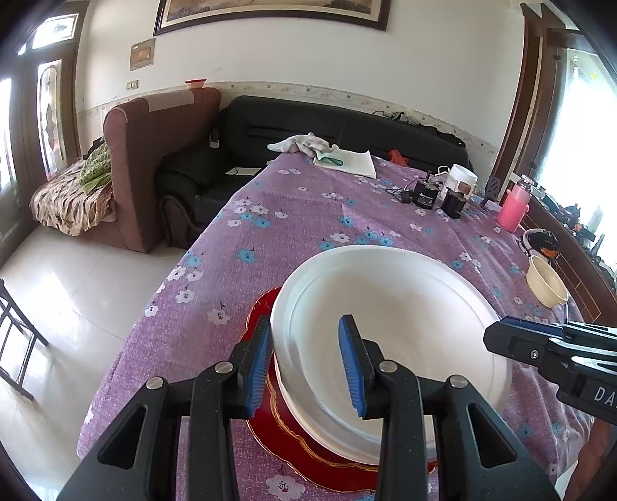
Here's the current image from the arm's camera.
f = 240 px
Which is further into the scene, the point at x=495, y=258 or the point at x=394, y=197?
point at x=394, y=197
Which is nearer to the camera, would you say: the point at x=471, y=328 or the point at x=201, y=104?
point at x=471, y=328
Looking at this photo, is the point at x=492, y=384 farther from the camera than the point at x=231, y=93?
No.
